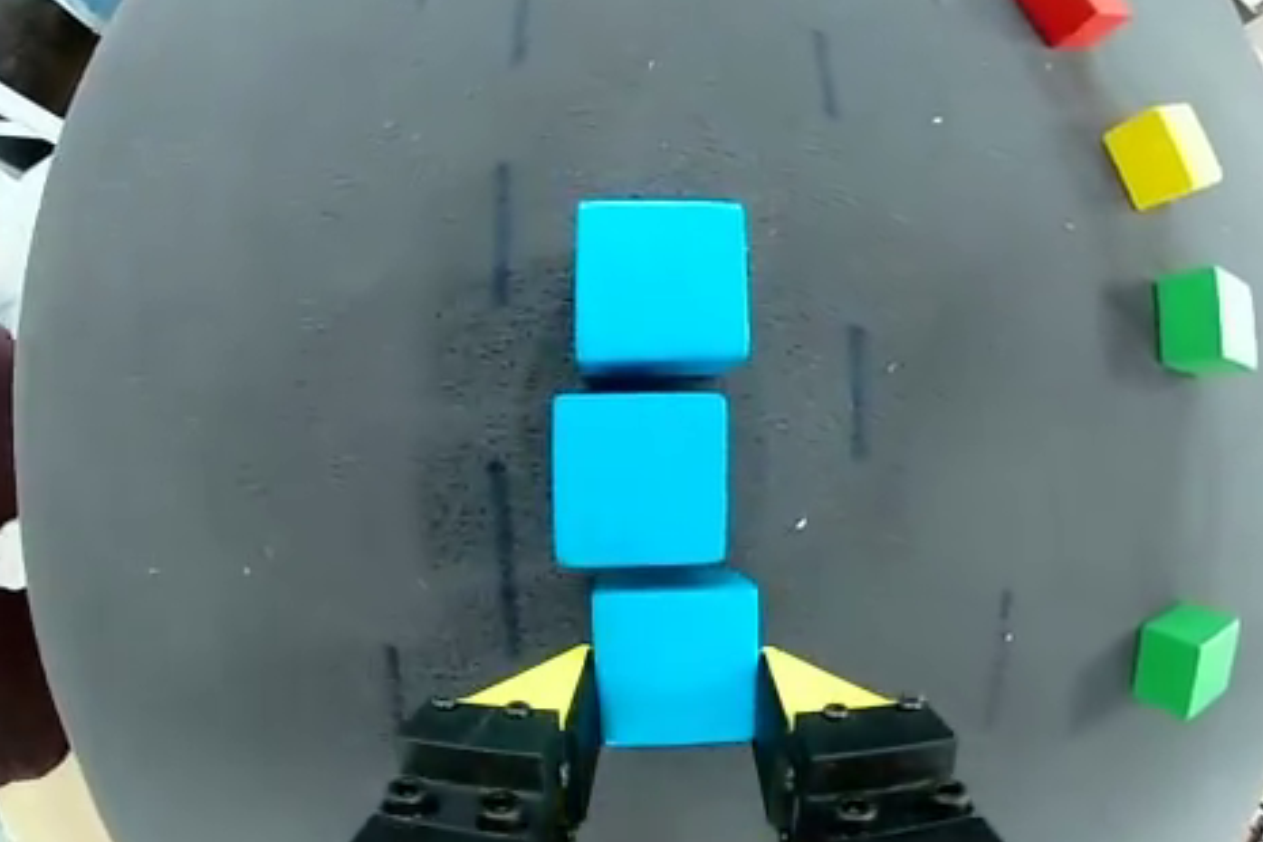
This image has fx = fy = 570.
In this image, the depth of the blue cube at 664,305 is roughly 3.8in.
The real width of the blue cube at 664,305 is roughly 1.2in.
